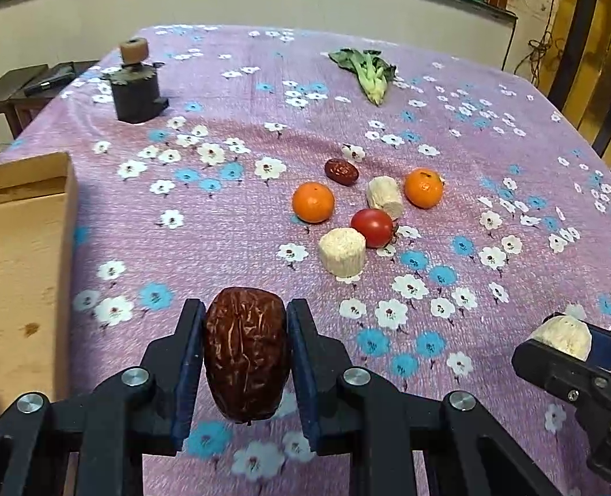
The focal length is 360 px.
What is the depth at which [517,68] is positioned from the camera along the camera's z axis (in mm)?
1240

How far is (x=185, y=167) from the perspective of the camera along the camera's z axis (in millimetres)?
308

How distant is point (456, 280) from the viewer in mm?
263

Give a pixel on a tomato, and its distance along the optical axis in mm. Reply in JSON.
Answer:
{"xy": [372, 228], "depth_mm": 259}

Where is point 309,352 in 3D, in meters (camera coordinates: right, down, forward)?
(0.002, 0.028, 0.092)

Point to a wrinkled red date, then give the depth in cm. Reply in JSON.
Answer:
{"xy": [244, 352], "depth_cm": 10.0}

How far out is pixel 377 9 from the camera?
3.621 feet

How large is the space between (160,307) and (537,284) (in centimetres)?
29.6

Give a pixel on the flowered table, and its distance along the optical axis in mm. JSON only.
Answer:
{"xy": [464, 116], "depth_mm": 464}

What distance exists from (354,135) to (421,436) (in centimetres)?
35.0

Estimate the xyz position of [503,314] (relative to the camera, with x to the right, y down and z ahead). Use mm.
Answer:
(158, 54, 246)

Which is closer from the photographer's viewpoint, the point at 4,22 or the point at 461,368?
the point at 461,368

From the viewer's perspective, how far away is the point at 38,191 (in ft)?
0.783

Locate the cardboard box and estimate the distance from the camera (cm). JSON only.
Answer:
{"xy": [68, 243], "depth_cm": 19.7}

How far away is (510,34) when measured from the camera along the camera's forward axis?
1135mm

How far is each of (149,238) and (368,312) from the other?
16.8cm

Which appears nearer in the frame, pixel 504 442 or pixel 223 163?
pixel 504 442

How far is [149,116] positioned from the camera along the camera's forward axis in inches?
13.86

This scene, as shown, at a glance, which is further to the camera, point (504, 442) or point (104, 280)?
point (104, 280)

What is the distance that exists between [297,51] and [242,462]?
591 mm

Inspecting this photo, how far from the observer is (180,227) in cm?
26.2
